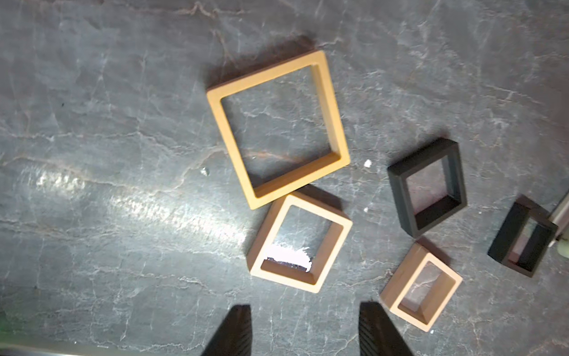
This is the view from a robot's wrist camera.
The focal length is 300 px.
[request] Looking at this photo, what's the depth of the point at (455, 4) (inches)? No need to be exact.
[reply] roughly 10 in
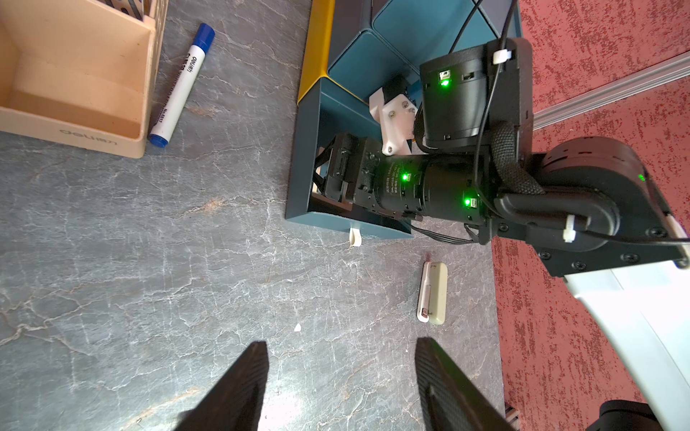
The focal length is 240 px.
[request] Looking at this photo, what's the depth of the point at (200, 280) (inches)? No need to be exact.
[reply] roughly 10 in
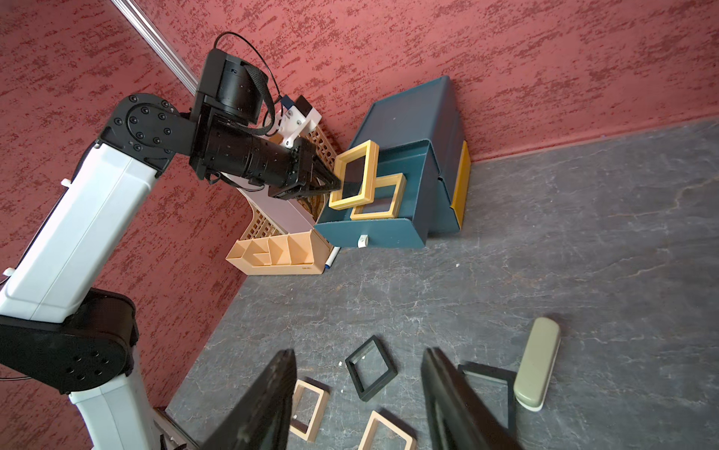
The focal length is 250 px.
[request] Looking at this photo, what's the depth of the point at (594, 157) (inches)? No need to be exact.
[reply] roughly 19 in
